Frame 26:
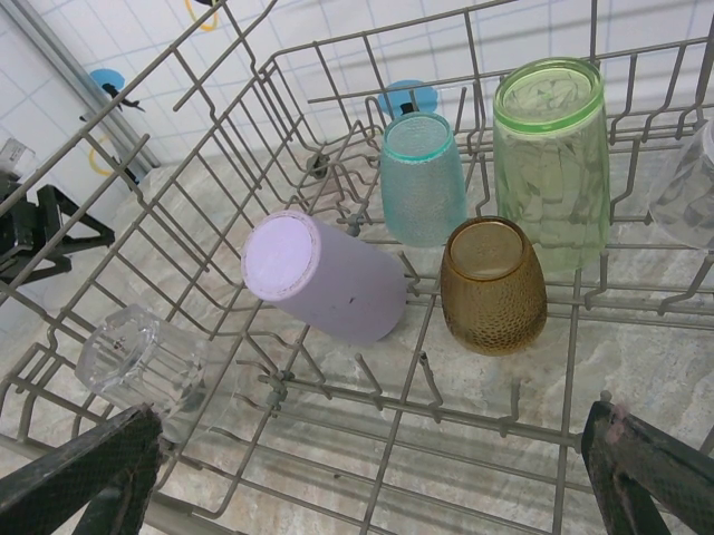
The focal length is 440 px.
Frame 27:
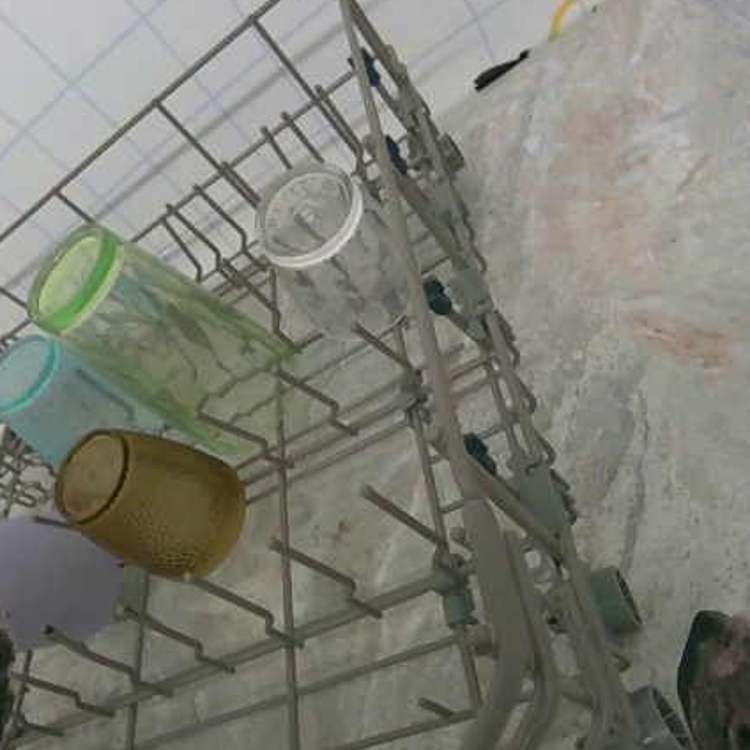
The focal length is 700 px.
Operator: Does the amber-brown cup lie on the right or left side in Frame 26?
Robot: Right.
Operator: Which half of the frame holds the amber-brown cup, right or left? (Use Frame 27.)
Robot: Left.
